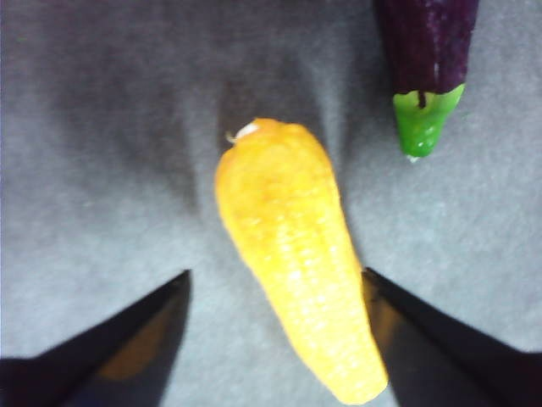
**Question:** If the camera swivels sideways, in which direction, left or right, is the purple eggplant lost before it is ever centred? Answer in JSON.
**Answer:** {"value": "left"}

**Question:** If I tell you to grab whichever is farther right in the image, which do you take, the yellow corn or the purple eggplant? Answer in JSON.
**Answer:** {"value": "the purple eggplant"}

